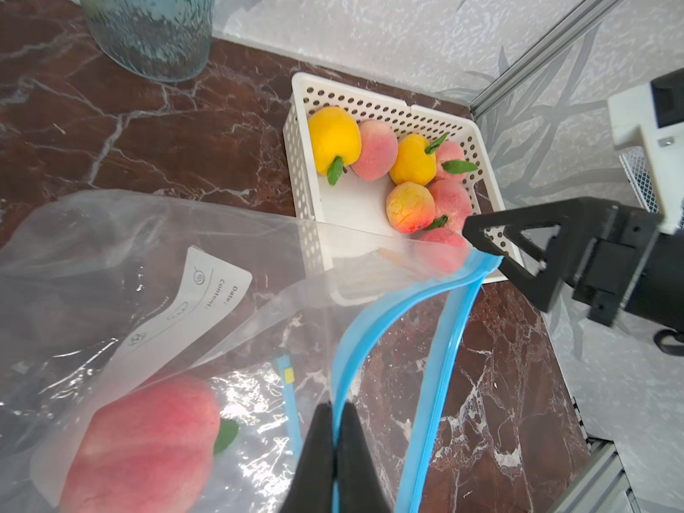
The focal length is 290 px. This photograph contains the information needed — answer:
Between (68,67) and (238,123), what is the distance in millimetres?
169

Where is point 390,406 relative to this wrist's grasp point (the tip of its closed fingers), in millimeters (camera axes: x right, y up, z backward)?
(62, -125, -264)

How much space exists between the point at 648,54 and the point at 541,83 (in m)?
0.161

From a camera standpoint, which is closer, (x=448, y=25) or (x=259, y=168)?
(x=259, y=168)

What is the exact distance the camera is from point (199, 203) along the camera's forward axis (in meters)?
0.313

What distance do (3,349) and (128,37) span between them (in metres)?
0.286

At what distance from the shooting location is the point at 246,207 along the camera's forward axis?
1.115ft

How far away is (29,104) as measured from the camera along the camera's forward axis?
264 mm

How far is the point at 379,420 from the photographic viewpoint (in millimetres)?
348

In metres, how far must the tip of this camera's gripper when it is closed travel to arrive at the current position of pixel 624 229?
0.187

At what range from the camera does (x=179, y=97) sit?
0.338m

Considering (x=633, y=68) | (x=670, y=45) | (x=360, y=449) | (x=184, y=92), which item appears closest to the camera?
(x=360, y=449)

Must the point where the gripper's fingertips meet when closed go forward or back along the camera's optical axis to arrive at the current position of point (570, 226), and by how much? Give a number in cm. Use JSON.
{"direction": "forward", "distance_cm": 7.3}

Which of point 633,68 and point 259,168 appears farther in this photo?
point 633,68

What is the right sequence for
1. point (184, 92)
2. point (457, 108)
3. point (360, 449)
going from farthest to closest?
point (457, 108), point (184, 92), point (360, 449)

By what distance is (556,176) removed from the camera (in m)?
0.618

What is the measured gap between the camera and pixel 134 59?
0.306 metres

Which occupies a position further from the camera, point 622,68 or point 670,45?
point 622,68

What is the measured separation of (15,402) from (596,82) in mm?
898

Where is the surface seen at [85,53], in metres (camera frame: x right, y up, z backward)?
(-0.274, 0.203, -0.300)

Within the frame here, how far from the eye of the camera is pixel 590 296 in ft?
0.593

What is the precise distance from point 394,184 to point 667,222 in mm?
328

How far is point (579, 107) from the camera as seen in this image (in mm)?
575

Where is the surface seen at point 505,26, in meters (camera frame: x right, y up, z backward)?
(0.306, 0.406, -0.545)

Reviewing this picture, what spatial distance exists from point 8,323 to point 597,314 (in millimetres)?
415

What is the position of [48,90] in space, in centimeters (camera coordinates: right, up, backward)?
(-28.8, 15.2, -27.4)

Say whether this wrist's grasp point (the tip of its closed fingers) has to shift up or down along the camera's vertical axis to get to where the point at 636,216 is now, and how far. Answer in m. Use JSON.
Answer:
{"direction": "up", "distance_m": 0.070}
